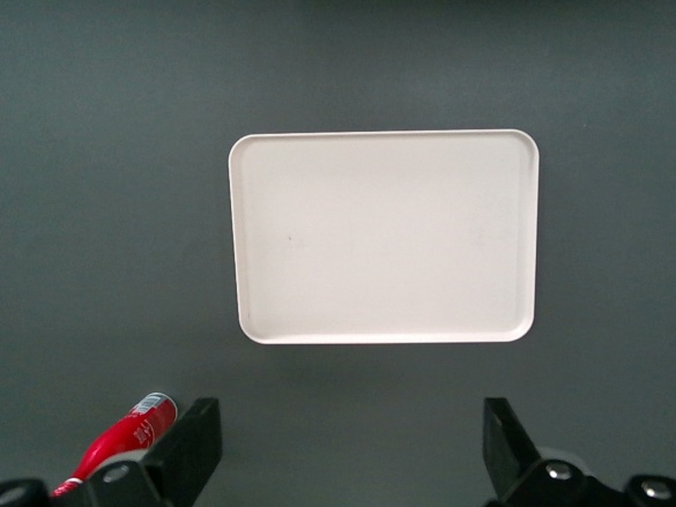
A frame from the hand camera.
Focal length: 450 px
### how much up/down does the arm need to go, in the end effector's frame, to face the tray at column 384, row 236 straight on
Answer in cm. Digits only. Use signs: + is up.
2

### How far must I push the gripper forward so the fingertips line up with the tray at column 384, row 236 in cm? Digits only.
41

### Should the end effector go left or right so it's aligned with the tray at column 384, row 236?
right

